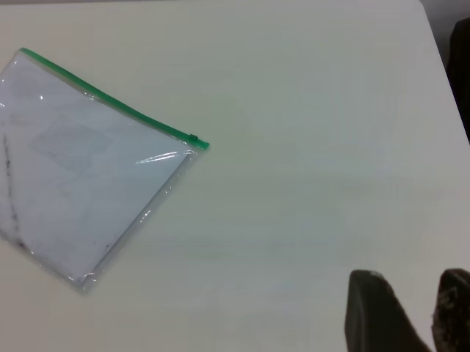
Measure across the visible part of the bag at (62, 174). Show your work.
Real size ~ 23.2 cm
Opposite edges: (17, 245), (112, 97)
Size in pixels = sqrt((112 - 17)**2 + (245 - 97)**2) = 176 px
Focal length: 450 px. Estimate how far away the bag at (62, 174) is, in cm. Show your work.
Depth = focal length * real size / size in pixels = 450 * 23.2 / 176 = 59.3 cm
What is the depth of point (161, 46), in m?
0.682
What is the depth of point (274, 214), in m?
0.537
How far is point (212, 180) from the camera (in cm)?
56.4
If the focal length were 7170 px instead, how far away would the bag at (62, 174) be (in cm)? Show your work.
Depth = focal length * real size / size in pixels = 7170 * 23.2 / 176 = 945.1 cm
